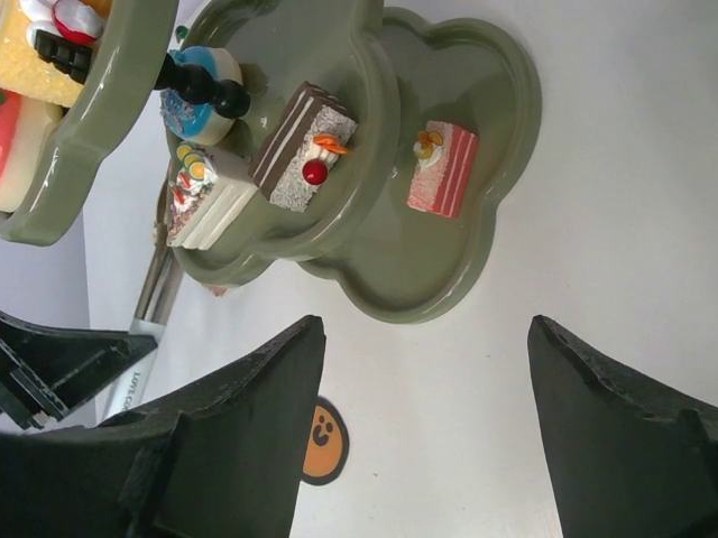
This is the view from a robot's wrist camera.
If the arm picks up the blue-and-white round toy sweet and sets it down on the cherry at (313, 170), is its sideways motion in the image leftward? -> no
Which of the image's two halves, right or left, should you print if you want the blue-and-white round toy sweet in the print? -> left
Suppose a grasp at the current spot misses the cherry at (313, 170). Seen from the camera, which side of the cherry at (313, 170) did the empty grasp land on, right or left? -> right
